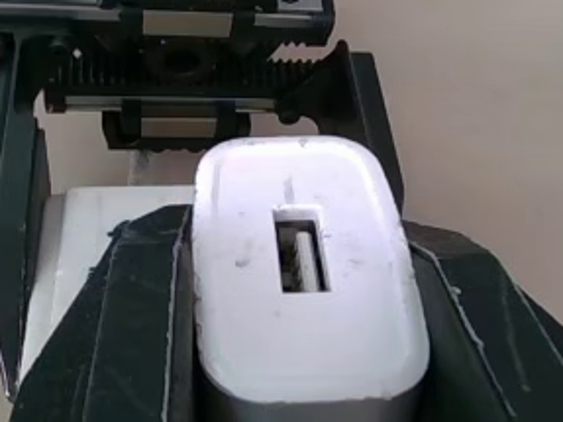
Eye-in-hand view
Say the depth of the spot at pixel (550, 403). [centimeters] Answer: 6.5 centimeters
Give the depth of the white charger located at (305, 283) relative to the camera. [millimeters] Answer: 80 millimeters
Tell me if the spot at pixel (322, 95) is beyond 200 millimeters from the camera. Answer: no
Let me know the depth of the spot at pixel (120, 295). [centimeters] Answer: 7.3 centimeters
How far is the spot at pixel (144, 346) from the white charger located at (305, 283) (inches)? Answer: 0.8 inches
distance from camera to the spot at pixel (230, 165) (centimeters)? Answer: 9.4 centimeters
